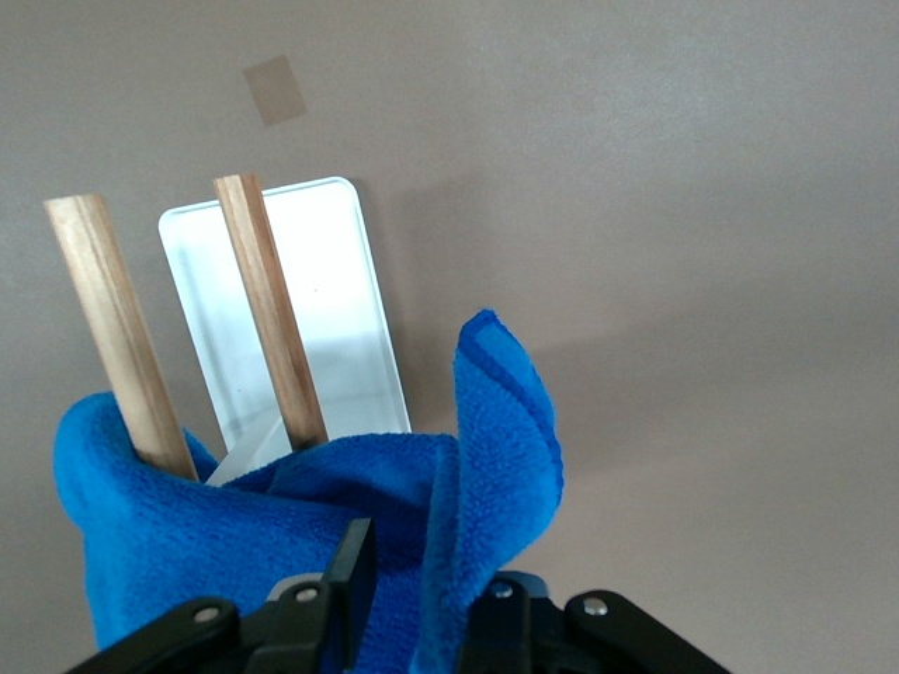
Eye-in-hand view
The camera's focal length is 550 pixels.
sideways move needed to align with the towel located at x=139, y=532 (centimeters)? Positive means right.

-8.2

